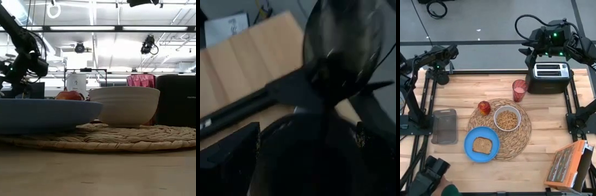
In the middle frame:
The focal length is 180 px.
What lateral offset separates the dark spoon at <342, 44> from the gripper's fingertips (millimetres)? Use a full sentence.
The TCP must translate sideways to align with the dark spoon at <342, 44>, by 12 millimetres to the right.

